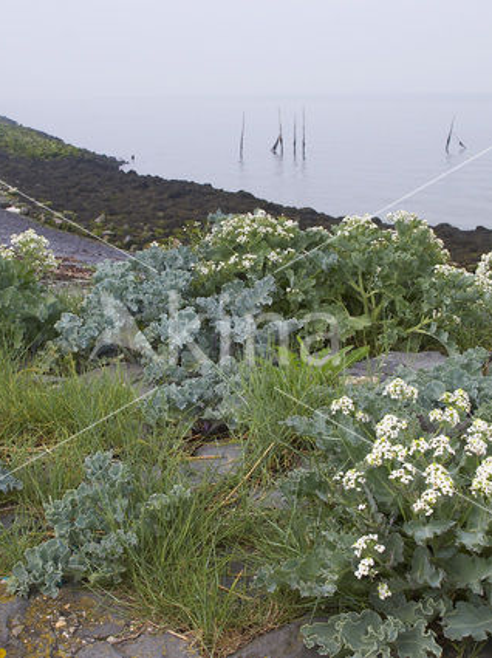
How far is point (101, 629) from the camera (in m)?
2.457
